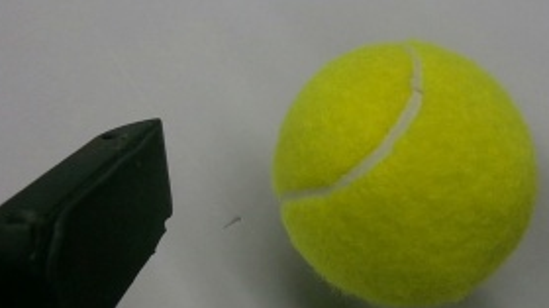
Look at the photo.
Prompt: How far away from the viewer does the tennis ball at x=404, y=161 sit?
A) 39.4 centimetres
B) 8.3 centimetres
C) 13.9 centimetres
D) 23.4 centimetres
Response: B)

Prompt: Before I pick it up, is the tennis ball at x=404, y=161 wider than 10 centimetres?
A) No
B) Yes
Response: A)

